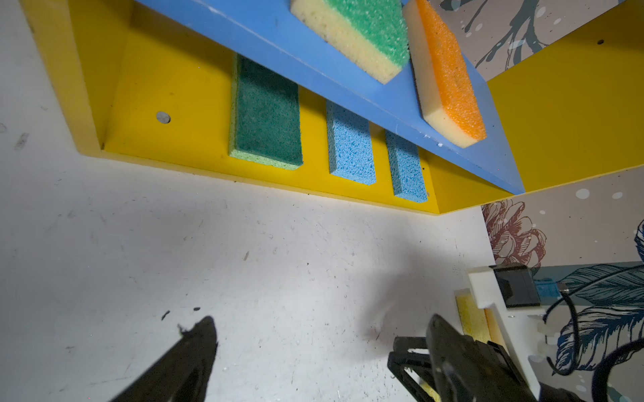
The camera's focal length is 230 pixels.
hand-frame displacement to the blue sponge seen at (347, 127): 41 millimetres to the right; 27 millimetres up; 256 millimetres forward.
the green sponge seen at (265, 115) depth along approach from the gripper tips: 171 millimetres.
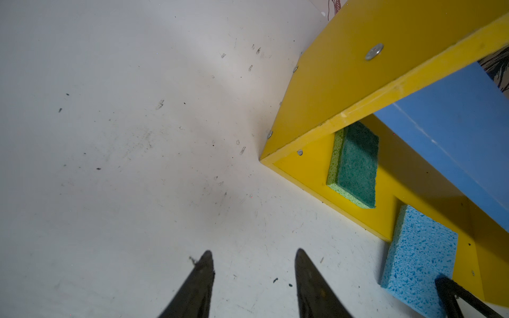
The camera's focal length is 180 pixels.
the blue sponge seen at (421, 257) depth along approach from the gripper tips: 97 millimetres.
